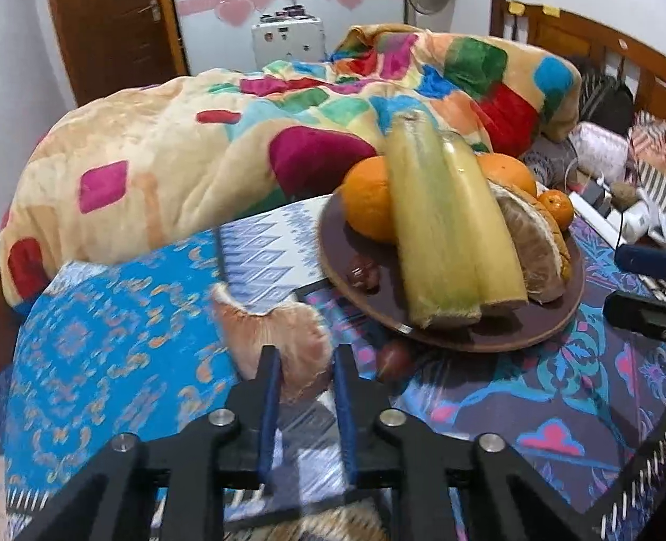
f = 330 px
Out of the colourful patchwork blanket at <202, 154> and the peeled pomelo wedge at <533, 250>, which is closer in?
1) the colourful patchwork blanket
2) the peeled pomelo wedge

2)

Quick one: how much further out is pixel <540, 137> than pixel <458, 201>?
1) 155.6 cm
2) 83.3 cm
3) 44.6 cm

3)

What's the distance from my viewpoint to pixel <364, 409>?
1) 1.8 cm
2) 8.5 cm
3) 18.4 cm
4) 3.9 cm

2)

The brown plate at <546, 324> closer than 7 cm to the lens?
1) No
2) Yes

1)

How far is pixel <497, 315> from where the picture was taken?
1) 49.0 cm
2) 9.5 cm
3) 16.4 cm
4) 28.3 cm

3)

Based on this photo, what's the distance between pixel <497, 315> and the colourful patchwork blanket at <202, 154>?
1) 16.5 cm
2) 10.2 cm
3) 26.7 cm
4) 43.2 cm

4)

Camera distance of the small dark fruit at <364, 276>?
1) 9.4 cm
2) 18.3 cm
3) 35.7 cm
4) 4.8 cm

2)

